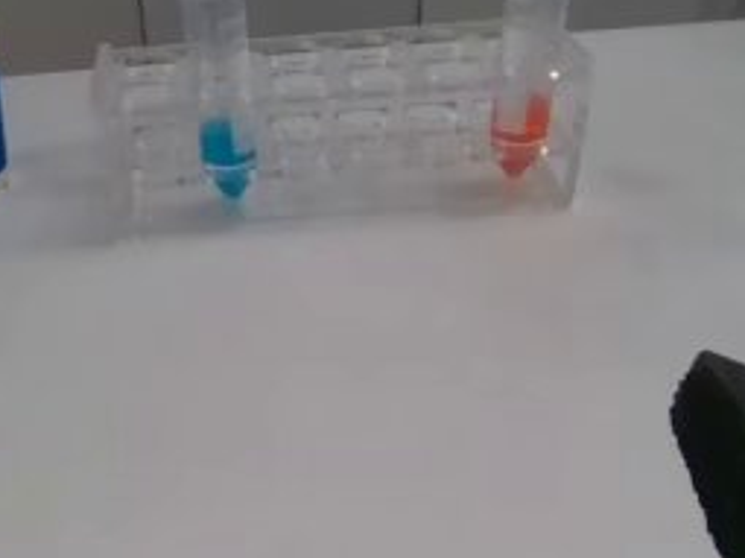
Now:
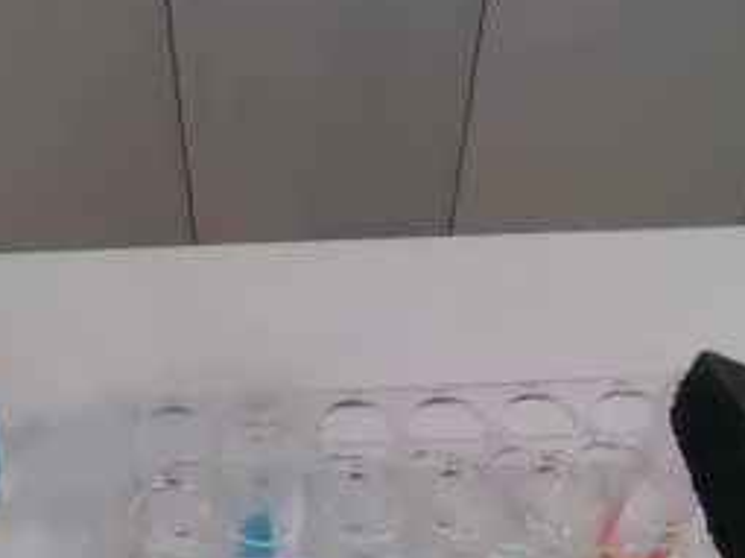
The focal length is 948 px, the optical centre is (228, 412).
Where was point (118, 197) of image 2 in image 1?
hidden
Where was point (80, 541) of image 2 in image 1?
[76, 199]
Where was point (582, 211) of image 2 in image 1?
hidden
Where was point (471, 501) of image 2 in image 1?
[386, 93]
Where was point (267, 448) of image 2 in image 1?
[223, 49]
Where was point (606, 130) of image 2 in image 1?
hidden
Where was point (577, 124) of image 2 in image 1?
hidden
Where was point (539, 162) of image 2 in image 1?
hidden
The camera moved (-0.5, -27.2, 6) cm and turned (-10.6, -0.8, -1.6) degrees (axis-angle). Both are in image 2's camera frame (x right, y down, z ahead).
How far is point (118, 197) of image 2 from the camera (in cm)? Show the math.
In image 1: hidden, so can't triangulate
Estimated depth: about 134.2 cm
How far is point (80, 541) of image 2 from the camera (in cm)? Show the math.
In image 1: (76, 199)
Lens distortion: small
Without the rotation = (76, 199) rotated by (10.6, 0.8, 1.6) degrees = (89, 1)
Disparity in y = 1 - 541 = -540 px
Pixels from centre = 1 - 412 = -411 px
Depth = (focal length * move down - pixels from centre * move ahead) / disparity = (948 * (-27.2) - (-411) * 6) / (-540) = (-25785.6 - (-2466)) / (-540) = -23319.6 / (-540) = 43.2 cm
